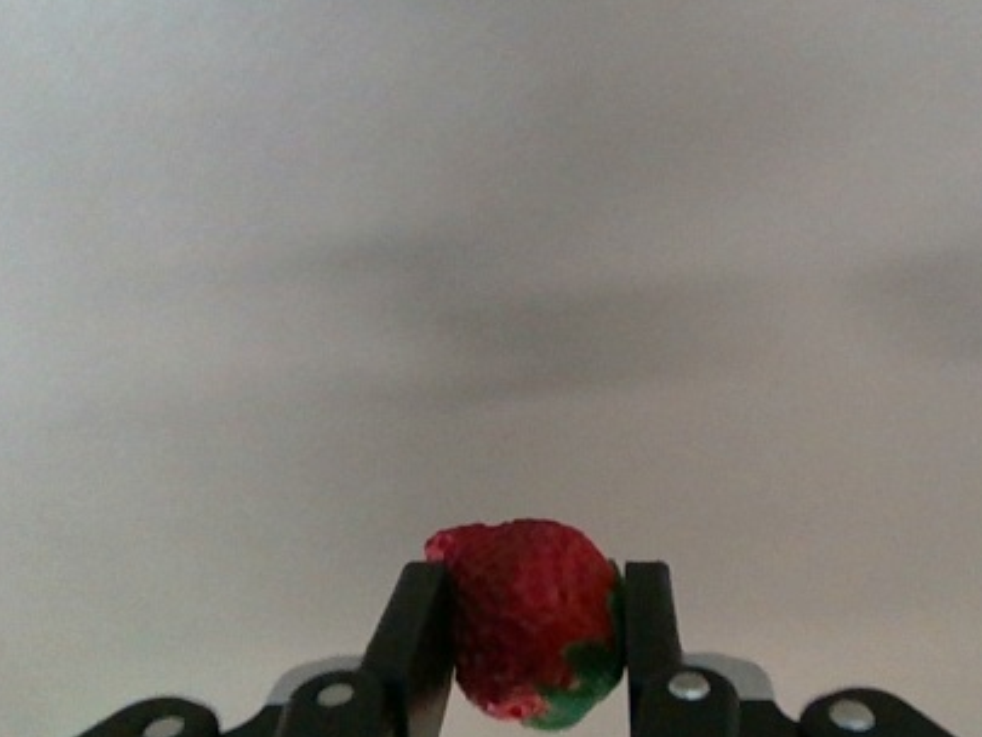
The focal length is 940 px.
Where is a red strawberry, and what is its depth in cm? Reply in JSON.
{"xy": [539, 650], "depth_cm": 14.3}
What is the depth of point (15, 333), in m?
0.330
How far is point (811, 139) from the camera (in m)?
0.237
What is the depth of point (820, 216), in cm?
24.5
